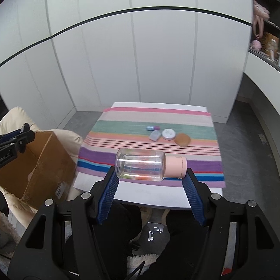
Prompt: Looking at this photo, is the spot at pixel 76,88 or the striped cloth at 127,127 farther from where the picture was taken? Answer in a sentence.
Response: As for the spot at pixel 76,88 and the striped cloth at 127,127, the farther away is the spot at pixel 76,88.

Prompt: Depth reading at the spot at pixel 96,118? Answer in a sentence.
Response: The distance between the lens and the spot at pixel 96,118 is 1418 millimeters.

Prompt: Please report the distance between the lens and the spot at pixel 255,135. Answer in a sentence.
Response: The spot at pixel 255,135 has a depth from the camera of 1007 millimeters.

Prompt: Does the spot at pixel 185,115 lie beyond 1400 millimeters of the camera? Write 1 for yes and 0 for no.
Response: 0

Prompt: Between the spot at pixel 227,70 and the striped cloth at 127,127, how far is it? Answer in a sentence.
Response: The 3D distance between the striped cloth at 127,127 and the spot at pixel 227,70 comes to 894 millimeters.

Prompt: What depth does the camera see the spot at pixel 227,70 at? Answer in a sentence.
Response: Looking through the camera, the spot at pixel 227,70 is about 768 millimeters away.

